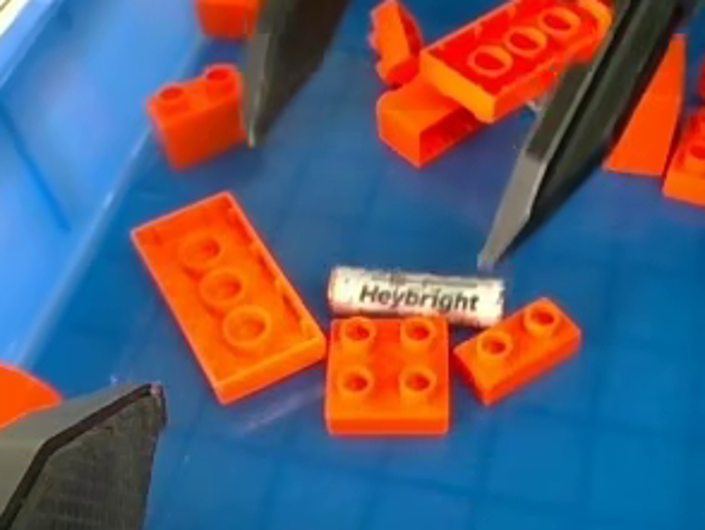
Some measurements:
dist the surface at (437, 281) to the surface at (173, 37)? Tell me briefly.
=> It comes to 0.13 metres.
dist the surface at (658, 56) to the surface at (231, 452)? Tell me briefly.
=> It comes to 0.14 metres.
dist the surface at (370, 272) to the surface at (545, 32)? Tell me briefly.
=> It comes to 0.10 metres.
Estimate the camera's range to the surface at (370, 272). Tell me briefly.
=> The surface at (370, 272) sits about 0.25 metres away.
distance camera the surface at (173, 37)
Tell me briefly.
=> About 0.32 metres from the camera.
